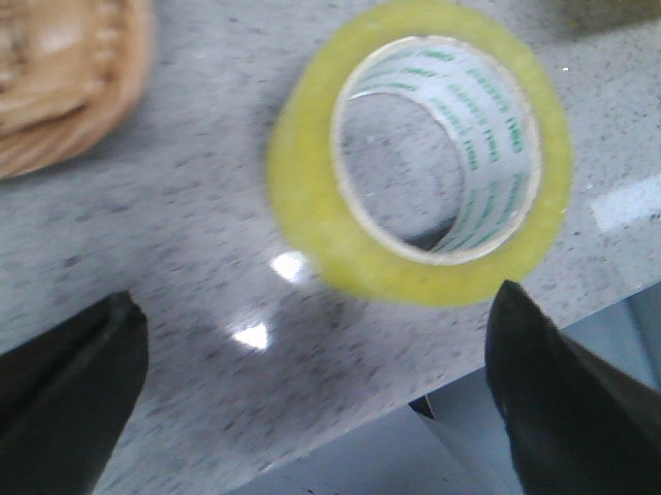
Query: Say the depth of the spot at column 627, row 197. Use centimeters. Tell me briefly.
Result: Depth: 25.6 cm.
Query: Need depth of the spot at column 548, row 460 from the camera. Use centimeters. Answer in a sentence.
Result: The camera is 8.2 cm from the spot at column 548, row 460.
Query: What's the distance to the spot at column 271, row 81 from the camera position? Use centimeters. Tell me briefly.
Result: Maybe 21.1 cm.
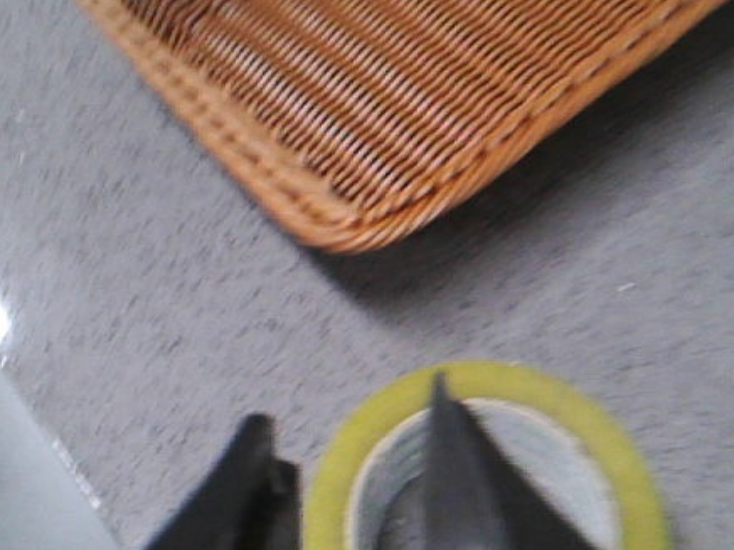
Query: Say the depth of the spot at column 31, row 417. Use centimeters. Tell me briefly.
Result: Depth: 34.3 cm.
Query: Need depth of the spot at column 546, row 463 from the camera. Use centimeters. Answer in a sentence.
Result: The camera is 28.3 cm from the spot at column 546, row 463.
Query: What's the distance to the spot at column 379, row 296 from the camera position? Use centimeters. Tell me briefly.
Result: Maybe 35.5 cm.
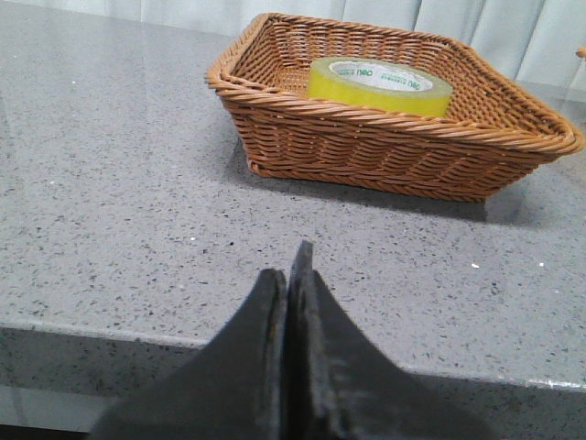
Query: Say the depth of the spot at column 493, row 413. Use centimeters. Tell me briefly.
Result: Depth: 19.7 cm.
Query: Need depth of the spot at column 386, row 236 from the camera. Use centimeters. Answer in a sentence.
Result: The camera is 27.0 cm from the spot at column 386, row 236.
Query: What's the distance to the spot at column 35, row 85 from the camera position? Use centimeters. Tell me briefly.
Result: Maybe 40.9 cm.
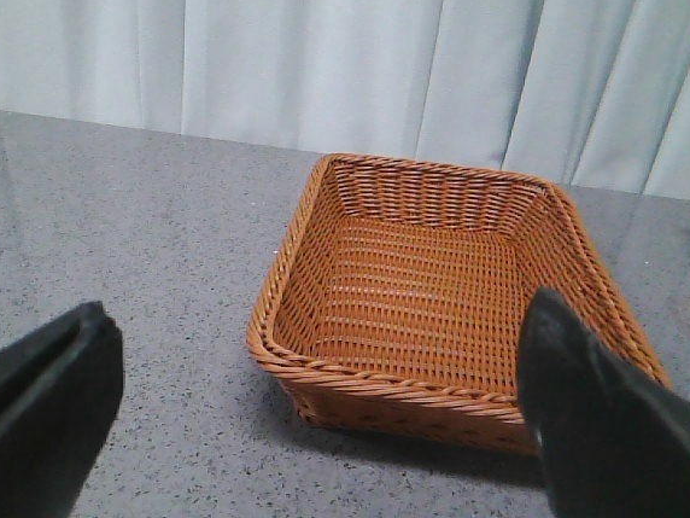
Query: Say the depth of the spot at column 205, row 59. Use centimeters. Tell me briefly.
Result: Depth: 73.5 cm.
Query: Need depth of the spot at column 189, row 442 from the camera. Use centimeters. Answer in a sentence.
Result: The camera is 35.4 cm from the spot at column 189, row 442.
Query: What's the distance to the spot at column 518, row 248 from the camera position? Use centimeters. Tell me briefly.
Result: Maybe 57.3 cm.
